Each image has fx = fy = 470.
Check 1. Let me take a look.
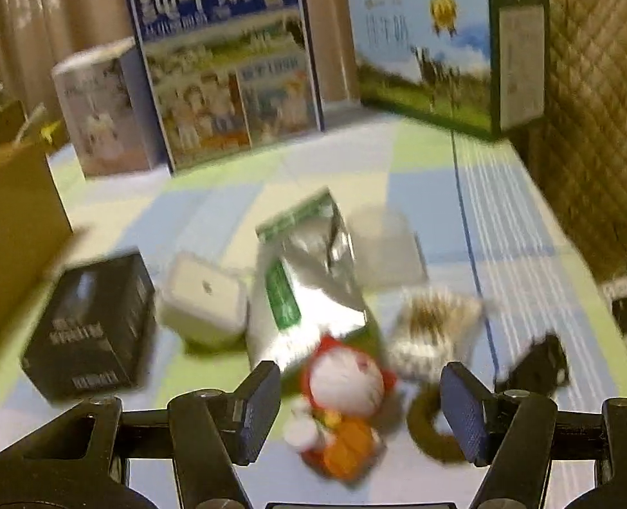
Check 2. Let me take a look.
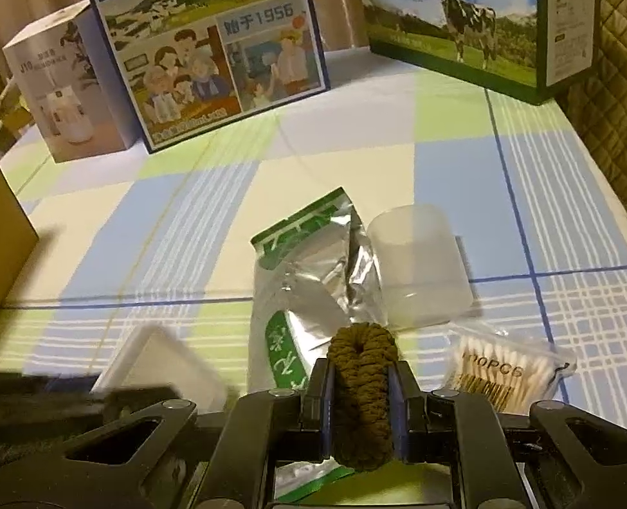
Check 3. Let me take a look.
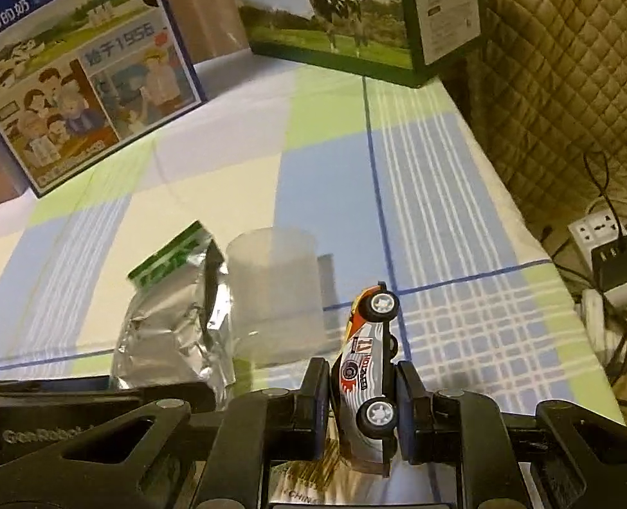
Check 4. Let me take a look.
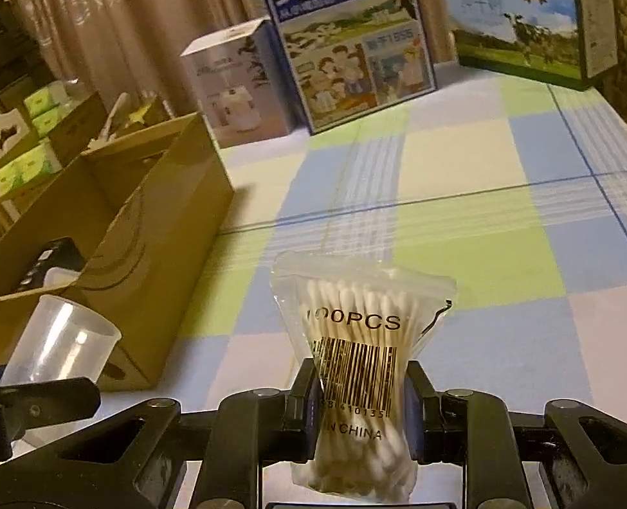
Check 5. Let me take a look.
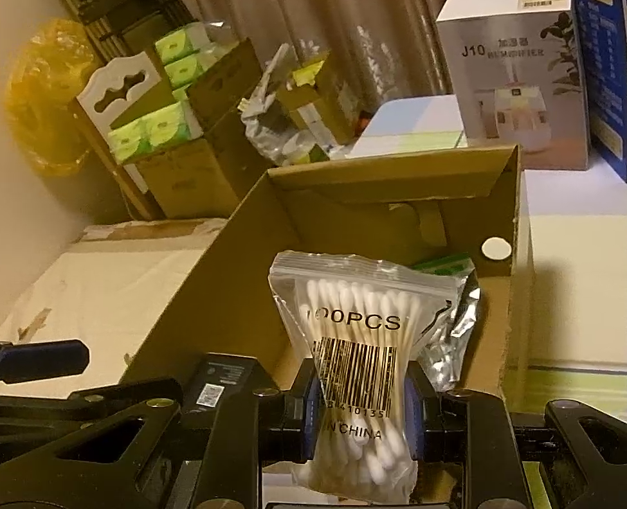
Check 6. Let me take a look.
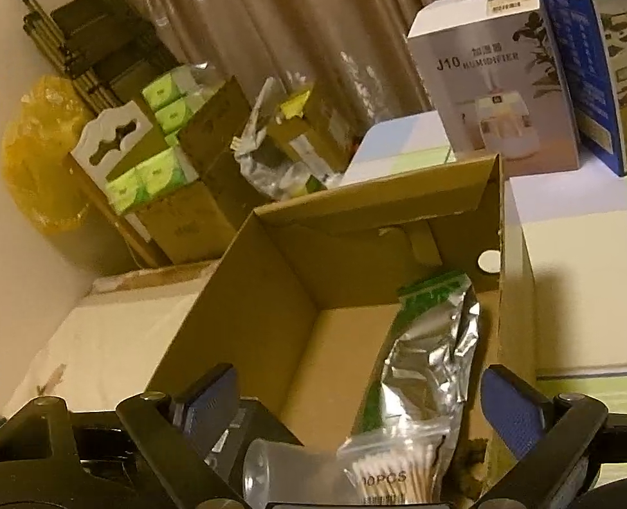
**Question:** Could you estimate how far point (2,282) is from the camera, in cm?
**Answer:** 132.5 centimetres.

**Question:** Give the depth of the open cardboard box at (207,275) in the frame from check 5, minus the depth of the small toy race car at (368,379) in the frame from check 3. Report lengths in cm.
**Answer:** 21.9 centimetres.

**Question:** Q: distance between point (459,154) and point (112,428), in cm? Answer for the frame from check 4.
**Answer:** 55.6 centimetres.

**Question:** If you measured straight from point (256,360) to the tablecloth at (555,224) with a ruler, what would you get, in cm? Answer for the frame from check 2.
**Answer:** 22.3 centimetres.

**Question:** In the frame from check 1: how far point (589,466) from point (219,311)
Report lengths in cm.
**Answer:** 25.1 centimetres.

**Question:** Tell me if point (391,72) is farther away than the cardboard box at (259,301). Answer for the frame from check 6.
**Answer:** Yes.

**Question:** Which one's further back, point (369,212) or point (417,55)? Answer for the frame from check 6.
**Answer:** Point (417,55).

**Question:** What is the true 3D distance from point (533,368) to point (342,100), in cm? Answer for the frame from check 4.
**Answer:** 53.0 centimetres.

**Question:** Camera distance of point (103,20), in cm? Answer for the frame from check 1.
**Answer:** 152.9 centimetres.

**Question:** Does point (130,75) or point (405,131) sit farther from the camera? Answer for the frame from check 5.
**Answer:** Point (130,75).

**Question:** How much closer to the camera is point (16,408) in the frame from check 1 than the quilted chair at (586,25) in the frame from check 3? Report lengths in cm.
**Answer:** 20.0 centimetres.

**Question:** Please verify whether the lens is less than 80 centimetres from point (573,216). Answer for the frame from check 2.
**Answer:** Yes.

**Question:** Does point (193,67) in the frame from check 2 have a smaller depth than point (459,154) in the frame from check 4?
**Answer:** Yes.

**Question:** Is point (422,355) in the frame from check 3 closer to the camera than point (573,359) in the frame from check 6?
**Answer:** Yes.

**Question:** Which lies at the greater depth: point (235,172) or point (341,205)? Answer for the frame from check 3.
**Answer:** Point (235,172).

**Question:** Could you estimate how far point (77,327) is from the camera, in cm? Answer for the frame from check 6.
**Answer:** 139.6 centimetres.

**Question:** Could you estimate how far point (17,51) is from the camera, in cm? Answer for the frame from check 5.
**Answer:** 128.5 centimetres.

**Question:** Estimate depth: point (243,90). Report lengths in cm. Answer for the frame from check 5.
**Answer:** 125.5 centimetres.

